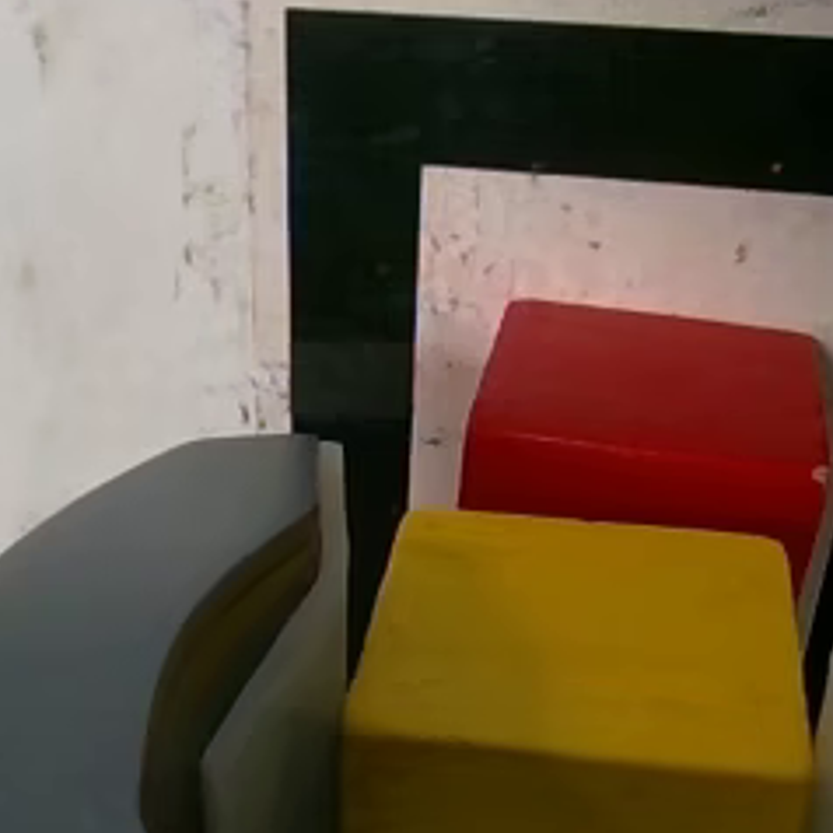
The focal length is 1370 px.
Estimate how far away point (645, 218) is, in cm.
17.2
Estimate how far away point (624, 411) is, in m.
0.15
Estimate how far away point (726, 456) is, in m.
0.15
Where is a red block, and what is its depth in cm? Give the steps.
Position in the image: (614, 414)
Edges: (481, 383), (827, 469)
Size in the image = sqrt((827 - 481)**2 + (469 - 383)**2) = 357 px
Real size ~ 4.0 cm
Depth = focal length * real size / size in the image = 1370 * 4.0 / 357 = 15.4 cm
